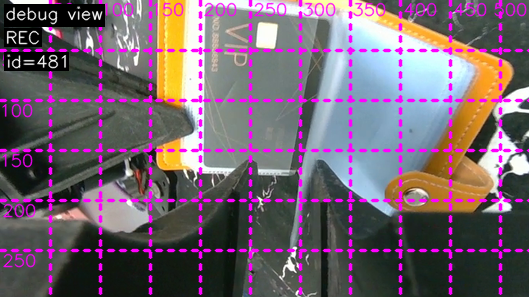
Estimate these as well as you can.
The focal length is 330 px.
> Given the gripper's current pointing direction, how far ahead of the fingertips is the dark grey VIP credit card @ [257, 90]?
It's 1.4 in.
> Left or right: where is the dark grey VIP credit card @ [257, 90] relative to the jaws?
Should be left.
